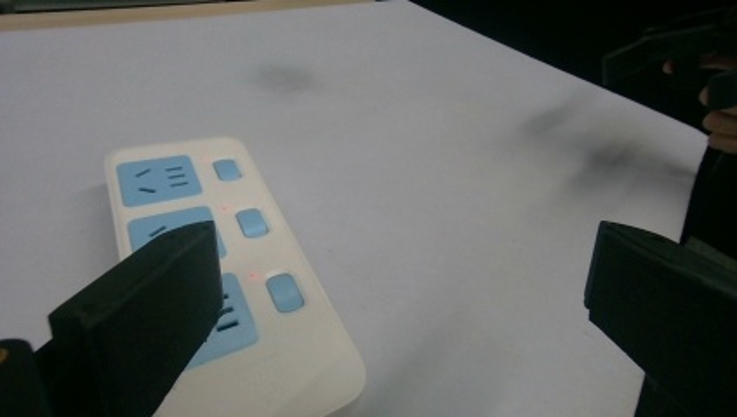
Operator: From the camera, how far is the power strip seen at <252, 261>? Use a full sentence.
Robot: The distance between the camera and the power strip seen at <252, 261> comes out to 16.6 centimeters.
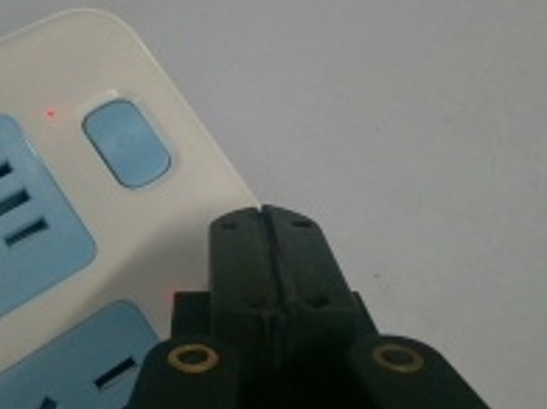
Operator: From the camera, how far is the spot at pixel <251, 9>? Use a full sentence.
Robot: The distance between the camera and the spot at pixel <251, 9> comes out to 17.0 centimeters.
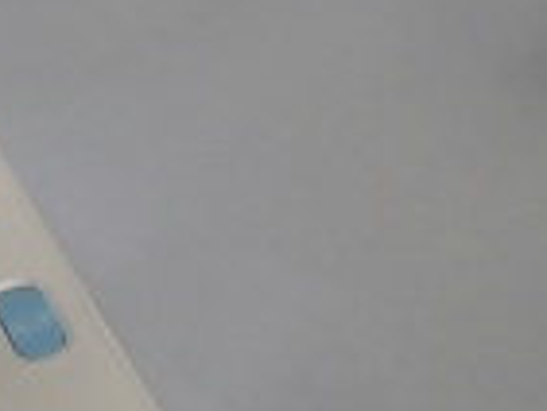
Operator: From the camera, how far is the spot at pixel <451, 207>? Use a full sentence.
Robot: The distance between the camera and the spot at pixel <451, 207> comes out to 28.9 centimeters.
